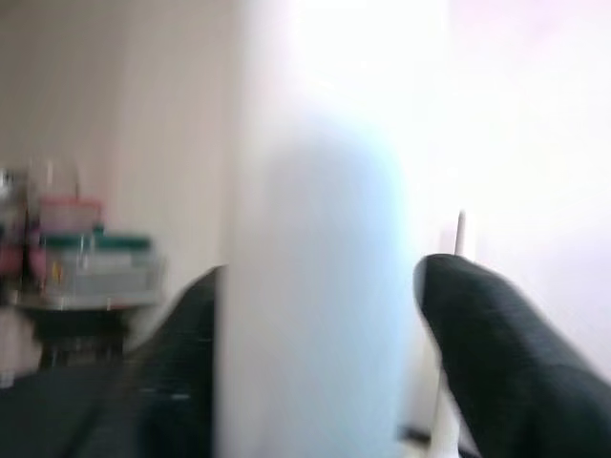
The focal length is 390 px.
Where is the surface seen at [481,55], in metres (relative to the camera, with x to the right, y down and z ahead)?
(0.335, -0.333, 0.742)

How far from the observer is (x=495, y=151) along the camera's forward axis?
2.406 feet

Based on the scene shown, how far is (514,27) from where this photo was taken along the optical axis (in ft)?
2.427

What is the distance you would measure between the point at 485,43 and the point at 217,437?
862 mm

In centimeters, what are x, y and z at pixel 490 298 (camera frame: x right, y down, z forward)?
(3.3, 1.3, 7.0)

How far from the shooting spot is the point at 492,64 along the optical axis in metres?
0.741

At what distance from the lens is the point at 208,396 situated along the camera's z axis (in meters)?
0.062

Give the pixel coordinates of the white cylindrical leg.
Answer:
[315,287]

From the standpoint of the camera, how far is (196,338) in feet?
0.203

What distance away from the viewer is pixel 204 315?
6.4 centimetres

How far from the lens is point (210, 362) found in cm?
6.3

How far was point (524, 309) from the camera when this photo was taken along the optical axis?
0.067m
